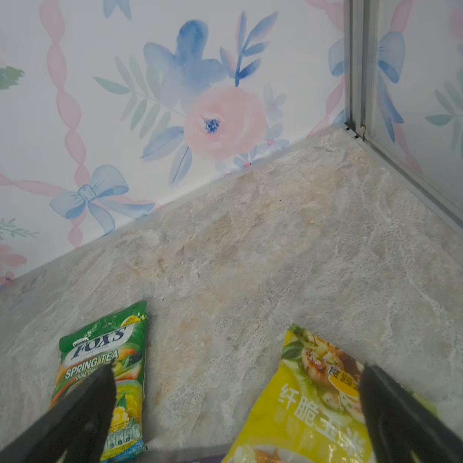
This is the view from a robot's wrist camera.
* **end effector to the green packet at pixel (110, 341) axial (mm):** 176
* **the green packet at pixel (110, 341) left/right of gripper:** left
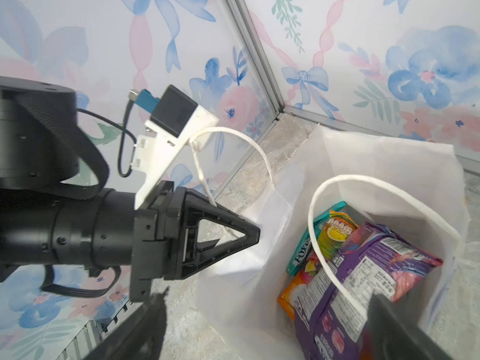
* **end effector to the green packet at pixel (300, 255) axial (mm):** 186
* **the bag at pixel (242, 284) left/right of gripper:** left
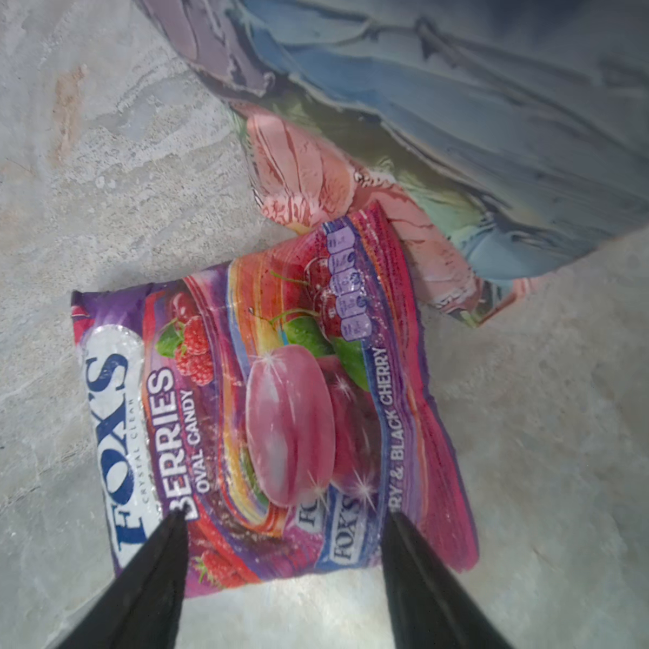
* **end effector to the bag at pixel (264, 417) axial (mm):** 42
